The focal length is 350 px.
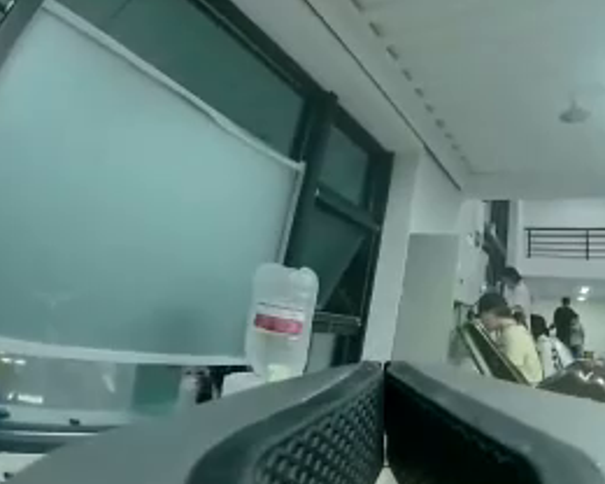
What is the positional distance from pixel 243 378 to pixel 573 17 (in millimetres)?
2428

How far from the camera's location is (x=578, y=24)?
1339mm

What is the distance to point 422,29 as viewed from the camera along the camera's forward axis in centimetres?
181.2

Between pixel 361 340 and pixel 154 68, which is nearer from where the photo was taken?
pixel 154 68

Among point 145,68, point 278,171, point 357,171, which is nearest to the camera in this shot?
point 145,68

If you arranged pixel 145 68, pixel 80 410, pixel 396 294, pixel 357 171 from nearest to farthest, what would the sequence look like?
pixel 145 68, pixel 80 410, pixel 396 294, pixel 357 171

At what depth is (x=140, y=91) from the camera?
1441 millimetres

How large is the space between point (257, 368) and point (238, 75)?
1.542 m

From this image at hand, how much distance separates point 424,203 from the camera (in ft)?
9.501

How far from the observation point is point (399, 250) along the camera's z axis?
2.673 metres

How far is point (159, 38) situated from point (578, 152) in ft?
11.123

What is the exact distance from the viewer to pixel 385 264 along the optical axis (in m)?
2.721

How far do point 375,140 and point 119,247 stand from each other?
211.8cm

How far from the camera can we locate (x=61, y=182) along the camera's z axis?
1.262 meters

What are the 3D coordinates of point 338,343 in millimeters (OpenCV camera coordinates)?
(271, 810, 2781)

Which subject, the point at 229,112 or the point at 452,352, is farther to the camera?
the point at 452,352

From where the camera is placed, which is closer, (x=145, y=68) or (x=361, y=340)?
(x=145, y=68)

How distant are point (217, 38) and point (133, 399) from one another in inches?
78.80

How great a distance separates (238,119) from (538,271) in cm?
565.9

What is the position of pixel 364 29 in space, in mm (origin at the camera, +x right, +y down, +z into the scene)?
(343, -1308, 1904)

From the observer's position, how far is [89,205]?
135.8 cm

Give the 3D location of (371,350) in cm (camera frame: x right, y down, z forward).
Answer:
(49.7, 82.5, 259.8)

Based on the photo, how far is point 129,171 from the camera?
146.0cm
